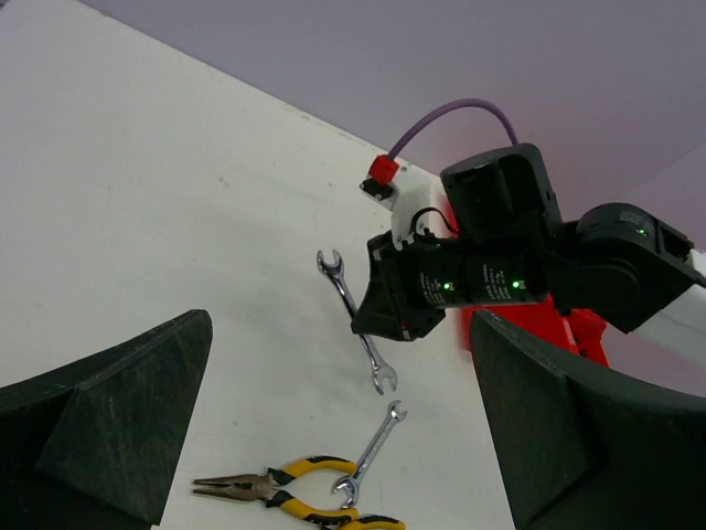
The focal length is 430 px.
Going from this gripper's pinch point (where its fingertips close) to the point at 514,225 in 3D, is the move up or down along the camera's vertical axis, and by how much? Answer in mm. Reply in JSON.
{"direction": "up", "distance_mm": 48}

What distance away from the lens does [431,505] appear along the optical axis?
19.59 inches

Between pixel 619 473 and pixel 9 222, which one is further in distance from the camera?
pixel 9 222

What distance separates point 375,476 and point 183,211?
0.38 m

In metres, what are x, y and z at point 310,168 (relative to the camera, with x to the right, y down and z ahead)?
(-0.073, -0.164, 0.689)

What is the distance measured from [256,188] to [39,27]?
0.33 m

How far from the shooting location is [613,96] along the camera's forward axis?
0.76m

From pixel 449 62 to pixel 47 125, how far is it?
568mm

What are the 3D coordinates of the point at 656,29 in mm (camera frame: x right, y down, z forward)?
(465, -374, 660)

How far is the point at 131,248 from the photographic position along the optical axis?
45.8 cm

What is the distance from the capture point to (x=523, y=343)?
0.11 metres

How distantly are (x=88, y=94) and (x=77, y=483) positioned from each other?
1.928 ft

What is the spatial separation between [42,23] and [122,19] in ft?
0.35

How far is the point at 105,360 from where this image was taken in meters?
0.10

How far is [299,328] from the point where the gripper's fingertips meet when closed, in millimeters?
382

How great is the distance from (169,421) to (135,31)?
27.62 inches

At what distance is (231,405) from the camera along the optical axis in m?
0.43

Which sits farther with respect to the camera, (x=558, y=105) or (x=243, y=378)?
(x=558, y=105)

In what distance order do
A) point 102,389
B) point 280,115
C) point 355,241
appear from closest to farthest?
point 102,389 < point 355,241 < point 280,115

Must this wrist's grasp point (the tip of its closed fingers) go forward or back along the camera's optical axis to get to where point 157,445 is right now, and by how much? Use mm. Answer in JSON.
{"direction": "back", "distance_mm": 39}

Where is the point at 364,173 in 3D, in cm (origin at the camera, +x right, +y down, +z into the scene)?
(1.5, -17.1, 76.3)

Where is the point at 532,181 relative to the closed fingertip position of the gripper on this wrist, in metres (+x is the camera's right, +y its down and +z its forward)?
(0.122, -0.075, 0.134)

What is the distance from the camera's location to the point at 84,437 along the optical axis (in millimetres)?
82

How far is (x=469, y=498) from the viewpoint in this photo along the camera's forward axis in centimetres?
53.0

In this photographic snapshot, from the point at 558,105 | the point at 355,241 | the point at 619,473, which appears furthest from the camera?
the point at 558,105

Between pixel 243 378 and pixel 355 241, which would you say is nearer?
pixel 243 378

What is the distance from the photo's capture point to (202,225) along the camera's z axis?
1.714ft
